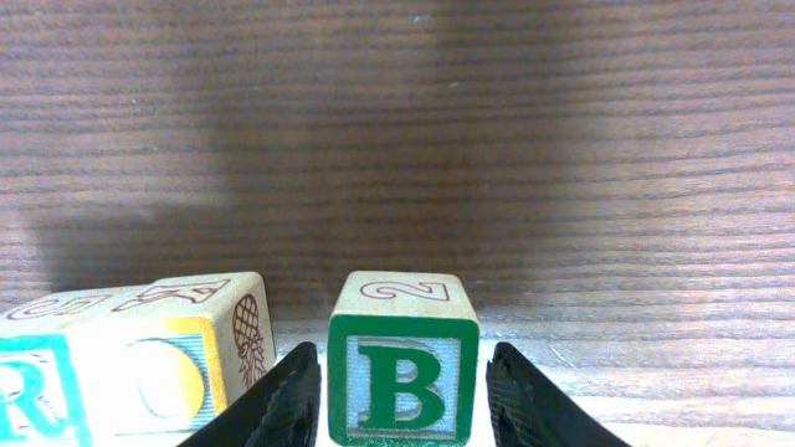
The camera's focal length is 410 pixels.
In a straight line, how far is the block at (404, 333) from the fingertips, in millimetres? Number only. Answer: 19
